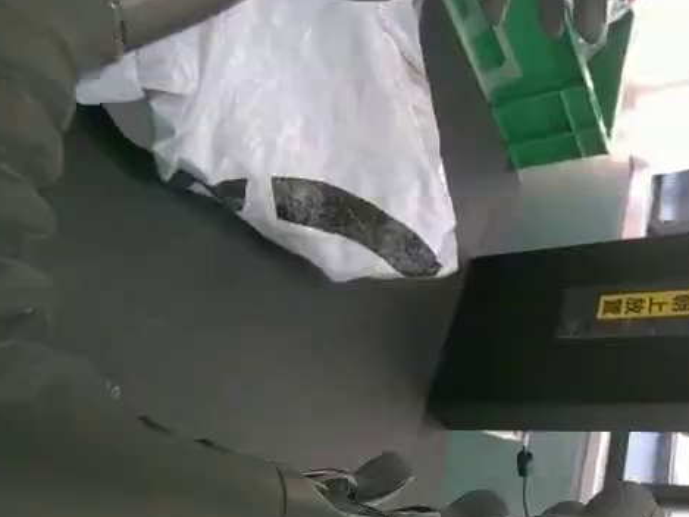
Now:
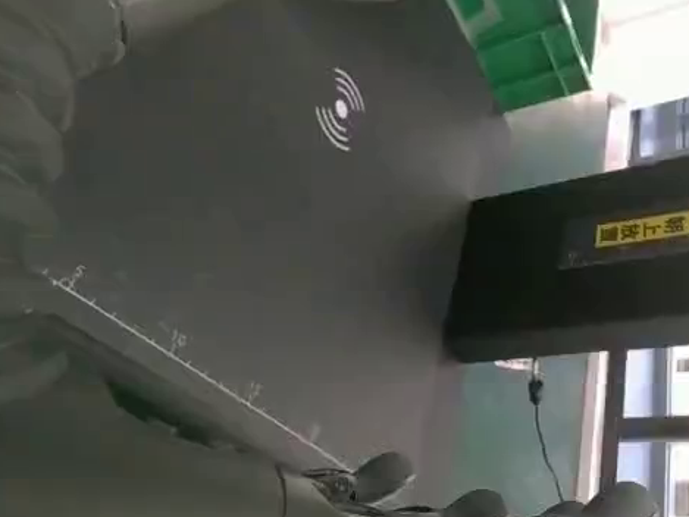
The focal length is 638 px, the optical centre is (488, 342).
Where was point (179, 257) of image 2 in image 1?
[128, 303]
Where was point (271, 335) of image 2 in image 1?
[228, 392]
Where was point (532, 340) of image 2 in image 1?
[522, 412]
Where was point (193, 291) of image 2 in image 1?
[139, 341]
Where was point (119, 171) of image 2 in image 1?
[66, 206]
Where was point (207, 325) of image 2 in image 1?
[153, 379]
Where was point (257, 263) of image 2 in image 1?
[221, 313]
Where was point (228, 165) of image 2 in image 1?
[199, 206]
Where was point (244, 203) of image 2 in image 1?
[213, 248]
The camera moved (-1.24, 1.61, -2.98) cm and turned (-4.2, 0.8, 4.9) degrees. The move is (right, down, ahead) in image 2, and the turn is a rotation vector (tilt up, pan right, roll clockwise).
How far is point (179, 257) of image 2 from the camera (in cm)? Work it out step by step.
Match in image 1: (128, 303)
Lens distortion: small
Without the rotation = (128, 303) rotated by (4.2, -0.8, -4.9) degrees = (110, 287)
Parallax in x = 110 − 179 = -69 px
Pixels from centre = 110 − 488 = -378 px
Depth = (focal length × move right − pixels from centre × move ahead) / parallax = (638 × (-1.24) − (-378) × (-2.98)) / (-69) = (-791.12 − 1126.44) / (-69) = -1917.56 / (-69) = 27.8 cm
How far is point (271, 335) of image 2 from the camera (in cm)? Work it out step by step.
Match in image 1: (228, 392)
Lens distortion: small
Without the rotation = (228, 392) rotated by (4.2, -0.8, -4.9) degrees = (222, 368)
Parallax in x = 222 − 271 = -49 px
Pixels from centre = 222 − 488 = -266 px
Depth = (focal length × move right − pixels from centre × move ahead) / parallax = (638 × (-1.24) − (-266) × (-2.98)) / (-49) = (-791.12 − 792.68) / (-49) = -1583.8 / (-49) = 32.3 cm
